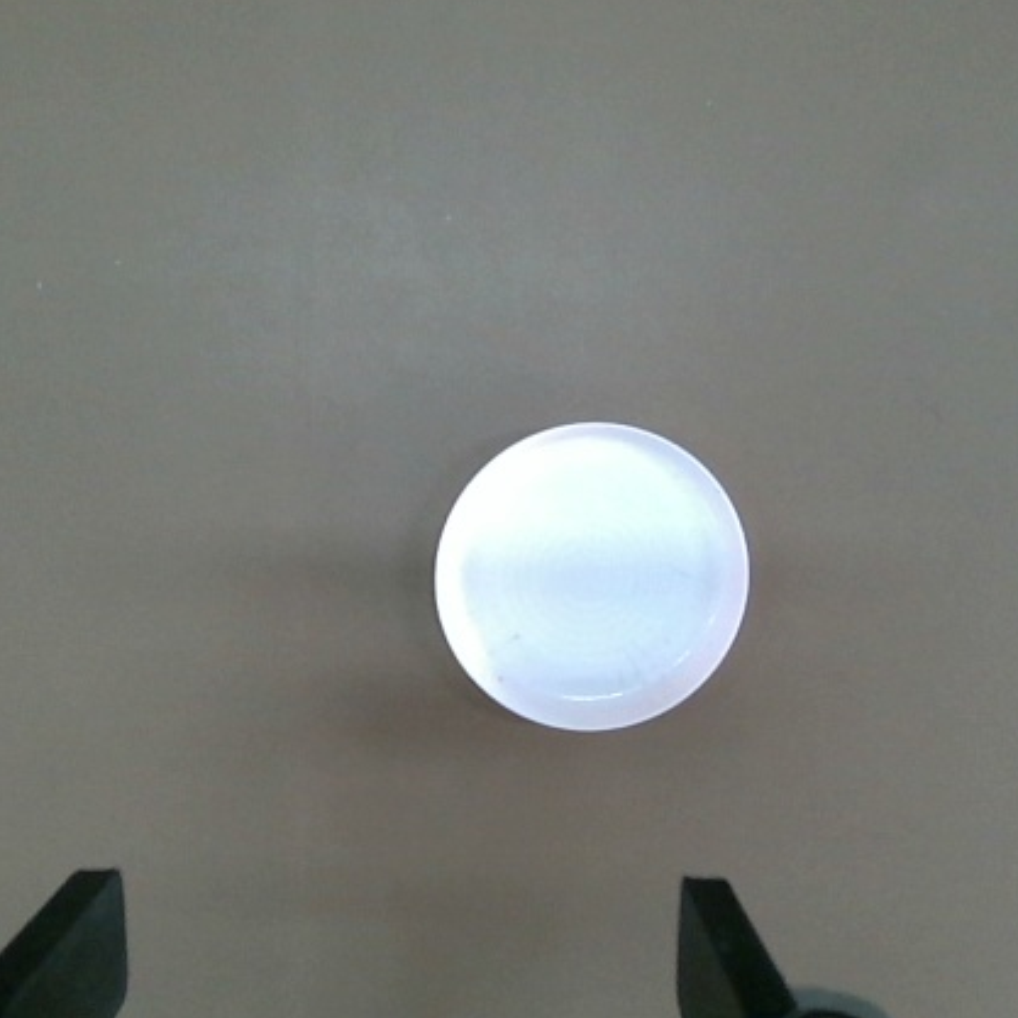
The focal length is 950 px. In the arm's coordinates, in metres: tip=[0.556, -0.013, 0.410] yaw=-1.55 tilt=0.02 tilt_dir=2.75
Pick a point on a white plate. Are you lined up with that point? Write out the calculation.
White plate: at (594, 550)
Spot straight below the gripper: (453, 564)
Error right in the picture ≈ 0.084 m
Error up in the picture ≈ 0.005 m
Picture right, in the arm's axes = (cos(yaw), sin(yaw)) = (cos(-1.55), sin(-1.55)) = (0.021, -1.000)
Picture up, in the arm's axes = (-sin(yaw), cos(yaw)) = (1.000, 0.021)
Move = error right × picture right + error up × picture up = 0.084 × (0.021, -1.000) + 0.005 × (1.000, 0.021) = (0.007, -0.084) m
Goal = tip + move = (0.556, -0.013) + (0.007, -0.084) = (0.563, -0.097) m
Length of the move = √(0.007² + (-0.084)²) = 0.084 m
Lined up (within 0.02 m)? 0.084 ≥ 0.02, so no
